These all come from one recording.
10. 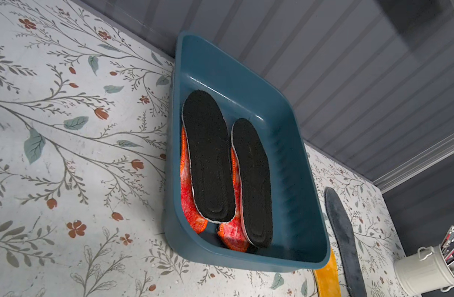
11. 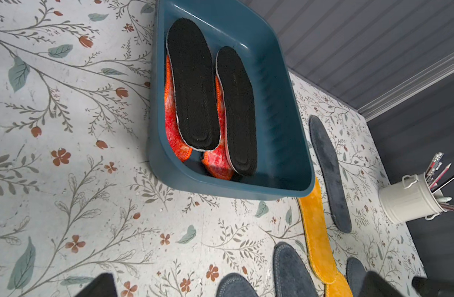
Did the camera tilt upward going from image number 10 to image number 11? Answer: No.
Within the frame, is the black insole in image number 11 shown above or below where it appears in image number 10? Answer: Above.
